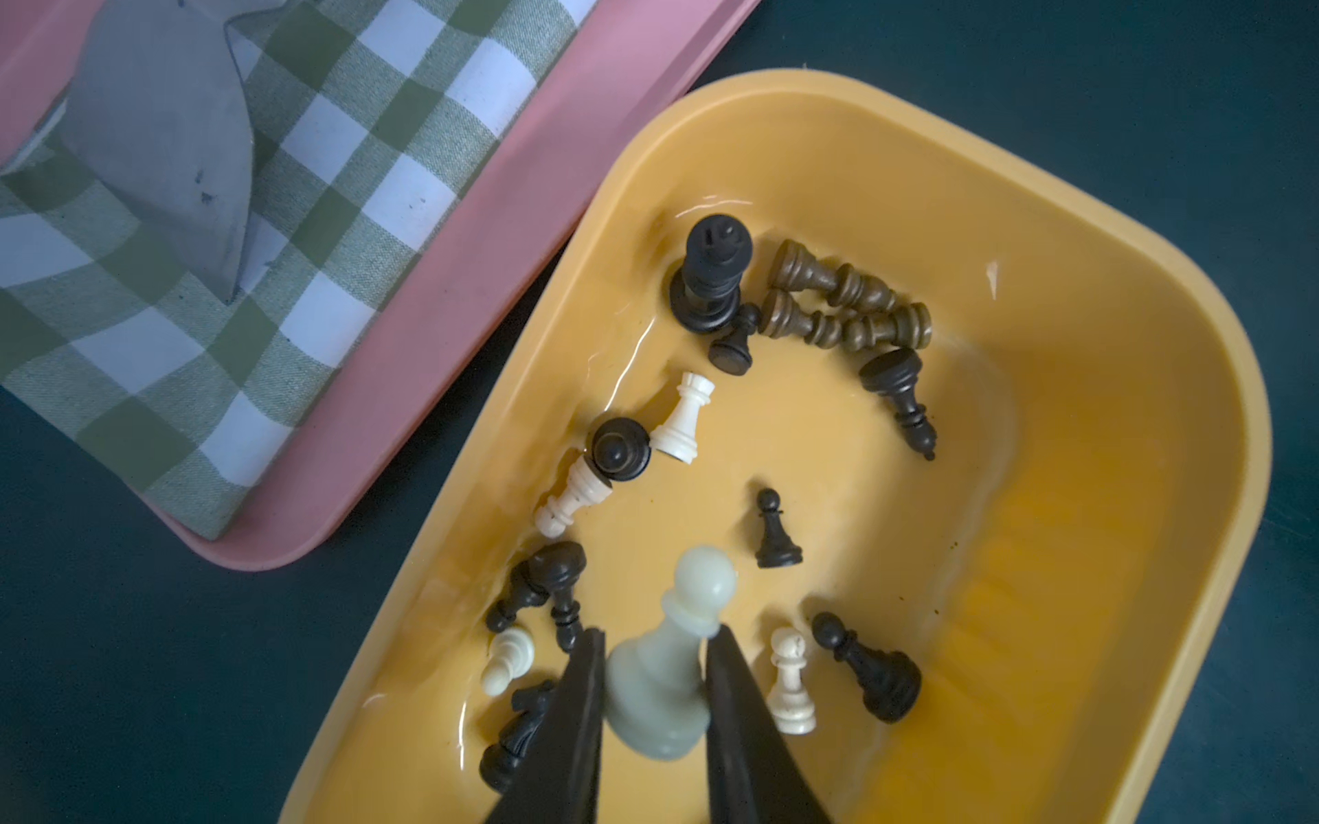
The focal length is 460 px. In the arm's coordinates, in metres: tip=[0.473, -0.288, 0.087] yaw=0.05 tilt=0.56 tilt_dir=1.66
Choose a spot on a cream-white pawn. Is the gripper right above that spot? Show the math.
Cream-white pawn: at (663, 684)
Where the gripper would land: (654, 661)
Error right in the image: about 0.002 m
Error up in the image: about 0.001 m
Image right, in the arm's axes = (cos(yaw), sin(yaw)) = (cos(0.05), sin(0.05)) = (0.999, 0.050)
Image up, in the arm's axes = (-sin(yaw), cos(yaw)) = (-0.050, 0.999)
Move = error right * image right + error up * image up = 0.002 * (0.999, 0.050) + 0.001 * (-0.050, 0.999) = (0.002, 0.001) m
Target = tip + move = (0.473, -0.288) + (0.002, 0.001) = (0.475, -0.287) m
Distance to move = sqrt(0.002^2 + 0.001^2) = 0.002 m
Lined up (within 0.02 m)? 0.002 < 0.02, so yes
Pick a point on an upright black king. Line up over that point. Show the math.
Upright black king: at (714, 270)
Where the gripper would land: (654, 661)
Error right in the image: about 0.015 m
Error up in the image: about 0.084 m
Image right, in the arm's axes = (cos(yaw), sin(yaw)) = (cos(0.05), sin(0.05)) = (0.999, 0.050)
Image up, in the arm's axes = (-sin(yaw), cos(yaw)) = (-0.050, 0.999)
Move = error right * image right + error up * image up = 0.015 * (0.999, 0.050) + 0.084 * (-0.050, 0.999) = (0.011, 0.085) m
Target = tip + move = (0.473, -0.288) + (0.011, 0.085) = (0.484, -0.203) m
Distance to move = sqrt(0.011^2 + 0.085^2) = 0.086 m
Lined up before moving (within 0.02 m)? 0.086 >= 0.02, so no
